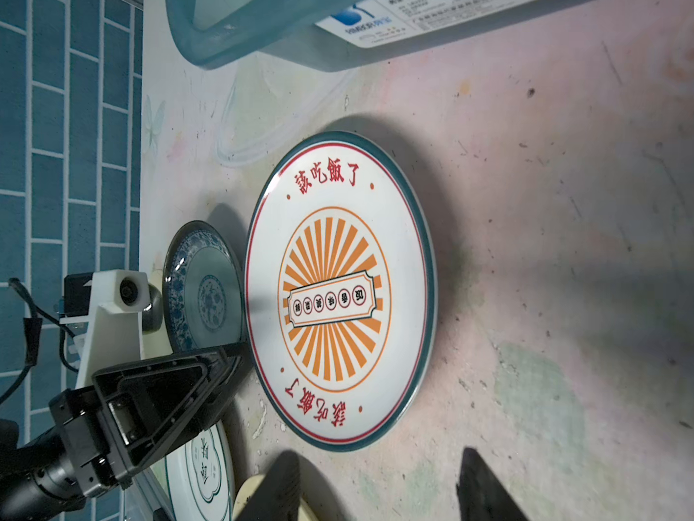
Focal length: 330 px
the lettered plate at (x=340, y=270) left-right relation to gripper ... left
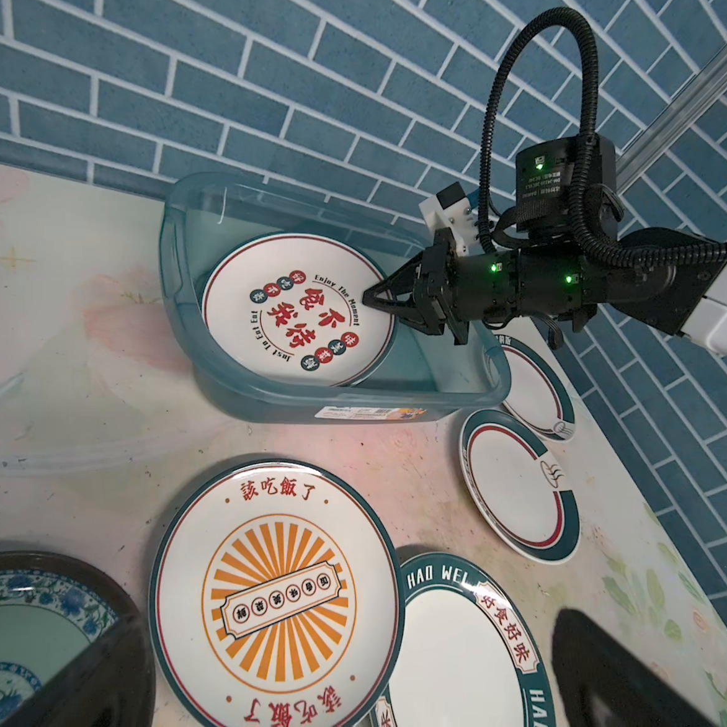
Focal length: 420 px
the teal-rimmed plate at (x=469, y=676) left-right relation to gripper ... right
